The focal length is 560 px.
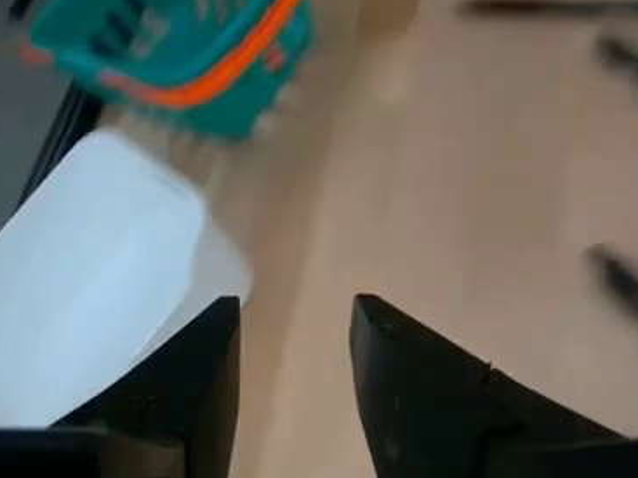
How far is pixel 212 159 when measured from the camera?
42.2 centimetres

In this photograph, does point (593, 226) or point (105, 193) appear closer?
point (593, 226)

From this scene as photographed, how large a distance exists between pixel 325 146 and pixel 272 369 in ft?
0.508

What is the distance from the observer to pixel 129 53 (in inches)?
20.17

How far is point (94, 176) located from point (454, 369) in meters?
0.344

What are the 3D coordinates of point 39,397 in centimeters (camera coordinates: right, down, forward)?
(-19.5, 11.0, 37.0)

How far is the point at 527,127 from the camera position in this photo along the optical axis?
1.117 ft

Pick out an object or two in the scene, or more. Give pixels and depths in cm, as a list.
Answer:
- white bin [58, 310]: 39.9 cm

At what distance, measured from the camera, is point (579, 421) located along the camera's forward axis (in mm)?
67

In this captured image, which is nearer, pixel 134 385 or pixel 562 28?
pixel 134 385

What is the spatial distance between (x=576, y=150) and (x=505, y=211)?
50mm

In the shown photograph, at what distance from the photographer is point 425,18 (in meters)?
0.409

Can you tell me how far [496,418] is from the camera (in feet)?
0.215

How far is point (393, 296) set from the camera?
320mm

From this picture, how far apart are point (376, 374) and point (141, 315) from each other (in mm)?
313

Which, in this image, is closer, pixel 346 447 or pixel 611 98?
pixel 346 447

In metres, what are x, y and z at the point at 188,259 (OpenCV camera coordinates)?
(-0.069, 0.011, 0.291)

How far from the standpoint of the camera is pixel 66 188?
36.1 centimetres
